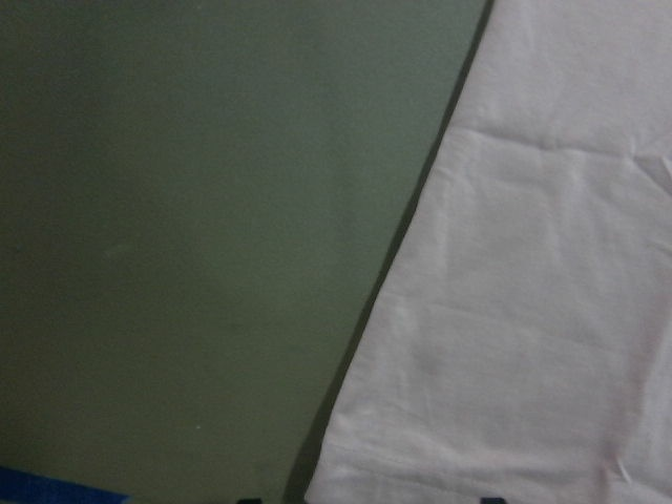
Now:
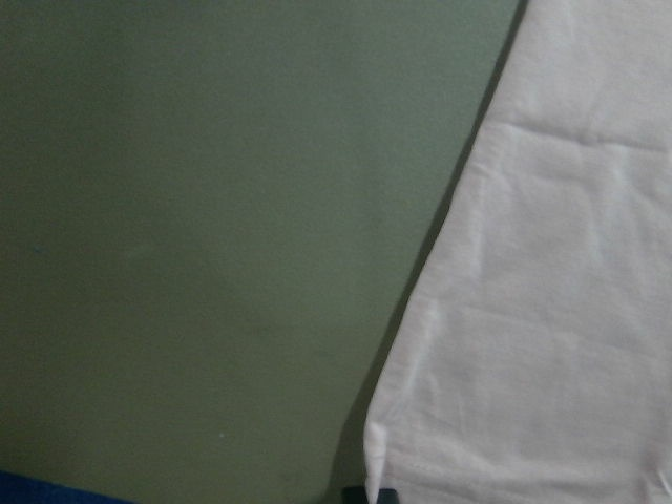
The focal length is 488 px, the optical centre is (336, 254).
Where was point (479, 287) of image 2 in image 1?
[444, 284]
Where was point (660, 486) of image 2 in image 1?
[619, 474]
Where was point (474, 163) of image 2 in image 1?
[439, 167]
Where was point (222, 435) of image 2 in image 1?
[198, 427]
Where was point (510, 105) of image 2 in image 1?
[473, 112]
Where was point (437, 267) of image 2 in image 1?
[404, 265]
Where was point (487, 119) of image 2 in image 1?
[452, 125]
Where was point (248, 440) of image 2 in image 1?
[223, 432]
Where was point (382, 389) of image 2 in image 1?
[353, 382]
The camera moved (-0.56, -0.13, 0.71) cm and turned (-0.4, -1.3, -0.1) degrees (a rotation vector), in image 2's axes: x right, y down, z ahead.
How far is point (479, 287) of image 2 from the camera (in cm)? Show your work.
Match in image 1: (444, 284)
Lens distortion: small
Without the rotation = (444, 284) rotated by (0.4, 1.3, 0.1) degrees = (456, 281)
Shift in x = 456 - 479 = -23 px
Pixels from centre = 456 - 336 = 120 px
Depth = (focal length * move right - pixels from centre * move ahead) / shift = (488 * (-0.56) - 120 * 0.71) / (-23) = (-273.28 - 85.2) / (-23) = -358.48 / (-23) = 15.6 cm
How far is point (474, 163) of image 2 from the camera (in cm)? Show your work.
Match in image 1: (439, 167)
Lens distortion: small
Without the rotation = (439, 167) rotated by (0.4, 1.3, 0.1) degrees = (451, 163)
Shift in x = 451 - 474 = -23 px
Pixels from centre = 451 - 336 = 115 px
Depth = (focal length * move right - pixels from centre * move ahead) / shift = (488 * (-0.56) - 115 * 0.71) / (-23) = (-273.28 - 81.65) / (-23) = -354.93 / (-23) = 15.4 cm
